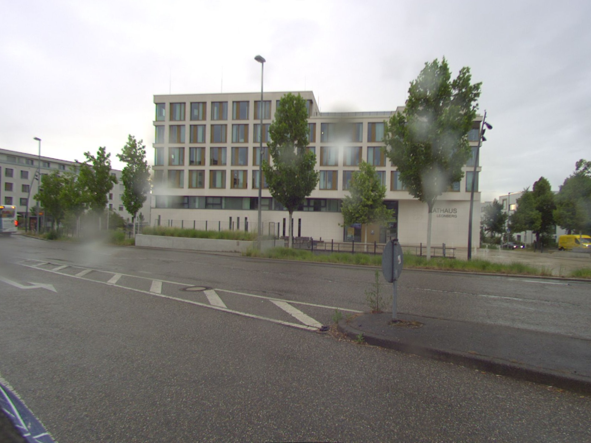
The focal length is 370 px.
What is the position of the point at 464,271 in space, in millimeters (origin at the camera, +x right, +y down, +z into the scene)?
(5637, 1613, 12214)

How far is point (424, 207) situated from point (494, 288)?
43849 mm

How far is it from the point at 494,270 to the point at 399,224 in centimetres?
4071

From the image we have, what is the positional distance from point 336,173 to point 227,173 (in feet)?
51.6

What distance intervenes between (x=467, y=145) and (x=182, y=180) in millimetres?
47121

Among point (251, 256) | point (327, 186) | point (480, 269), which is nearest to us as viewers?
point (480, 269)

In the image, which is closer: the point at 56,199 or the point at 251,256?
the point at 251,256

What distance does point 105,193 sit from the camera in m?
29.8

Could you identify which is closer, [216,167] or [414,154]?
[414,154]

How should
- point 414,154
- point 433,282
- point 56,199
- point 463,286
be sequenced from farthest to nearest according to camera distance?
point 56,199
point 414,154
point 433,282
point 463,286

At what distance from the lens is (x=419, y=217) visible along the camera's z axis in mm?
50760

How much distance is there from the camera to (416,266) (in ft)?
44.1

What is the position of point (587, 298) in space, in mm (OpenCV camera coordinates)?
(6064, 1551, 7540)

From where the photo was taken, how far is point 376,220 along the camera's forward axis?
27.7m

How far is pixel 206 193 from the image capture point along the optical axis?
2135 inches

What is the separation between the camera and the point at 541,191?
6993 cm

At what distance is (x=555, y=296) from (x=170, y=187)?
2123 inches

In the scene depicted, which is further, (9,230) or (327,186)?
(327,186)

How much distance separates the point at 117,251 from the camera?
2162 cm

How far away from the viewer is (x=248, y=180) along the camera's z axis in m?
53.2

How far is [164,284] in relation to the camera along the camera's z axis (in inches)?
382

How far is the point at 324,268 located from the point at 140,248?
13838mm

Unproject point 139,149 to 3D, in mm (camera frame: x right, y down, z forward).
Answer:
(-11002, -4940, 26192)
